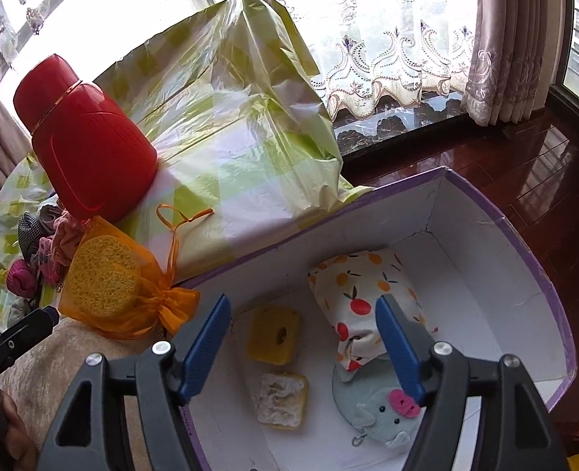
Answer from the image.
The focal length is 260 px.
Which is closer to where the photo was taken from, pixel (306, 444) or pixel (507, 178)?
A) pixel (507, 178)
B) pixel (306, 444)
B
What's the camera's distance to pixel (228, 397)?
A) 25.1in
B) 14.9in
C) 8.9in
C
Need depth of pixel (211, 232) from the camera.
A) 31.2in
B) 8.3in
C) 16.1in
B
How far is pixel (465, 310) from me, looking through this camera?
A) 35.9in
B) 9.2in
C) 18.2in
B
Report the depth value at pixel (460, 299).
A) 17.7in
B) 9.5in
B
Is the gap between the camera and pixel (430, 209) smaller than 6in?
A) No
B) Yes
A
